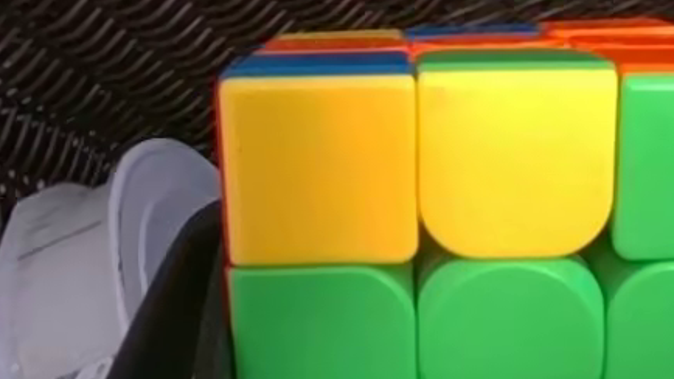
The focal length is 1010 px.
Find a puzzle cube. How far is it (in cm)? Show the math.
Location: (514, 163)
Edges: (517, 48), (517, 257)
Apparent span = 257 − 48 = 209 px
True span ≈ 2.1 cm
Distance = focal length × true span ÷ apparent span = 1010 × 2.1 ÷ 209 = 10.1 cm
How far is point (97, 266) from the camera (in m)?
0.223
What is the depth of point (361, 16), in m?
0.307
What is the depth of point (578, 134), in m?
0.101
